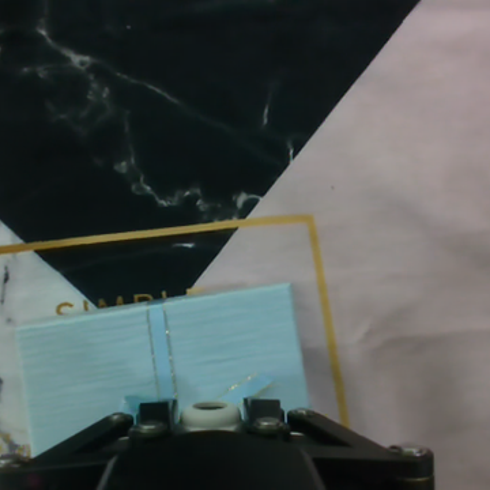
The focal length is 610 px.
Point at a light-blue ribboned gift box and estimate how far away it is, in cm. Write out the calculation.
Location: (199, 347)
Opposite edges: (25, 389), (298, 341)
Size in pixels = √((298 − 25)² + (389 − 341)²) = 277 px
Real size ≈ 15.4 cm
Distance from the camera = focal length × real size / size in pixels = 610 × 15.4 / 277 = 33.9 cm
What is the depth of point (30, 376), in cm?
33.9
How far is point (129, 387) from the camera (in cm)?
34.3
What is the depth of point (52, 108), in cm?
40.4
